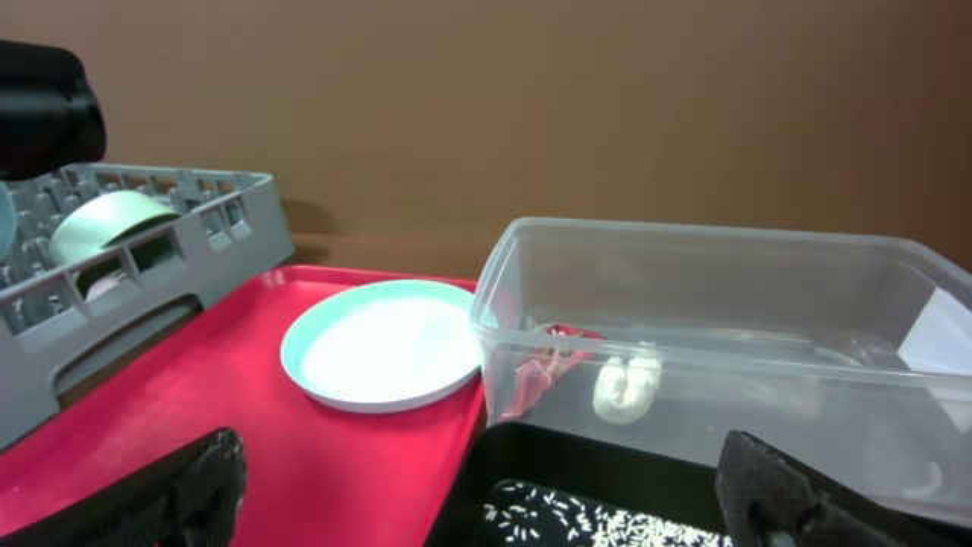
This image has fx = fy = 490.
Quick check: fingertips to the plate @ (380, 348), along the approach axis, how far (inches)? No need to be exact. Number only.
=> 12
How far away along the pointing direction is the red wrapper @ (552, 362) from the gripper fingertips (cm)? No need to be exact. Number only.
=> 16
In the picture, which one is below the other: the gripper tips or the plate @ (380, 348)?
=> The gripper tips.
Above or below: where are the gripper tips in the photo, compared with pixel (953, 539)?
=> Above.
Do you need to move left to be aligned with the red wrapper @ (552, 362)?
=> No.
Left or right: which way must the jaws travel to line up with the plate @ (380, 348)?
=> left
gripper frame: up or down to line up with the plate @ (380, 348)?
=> down
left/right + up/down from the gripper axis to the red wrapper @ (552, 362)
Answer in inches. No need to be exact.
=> 2 right and 4 down
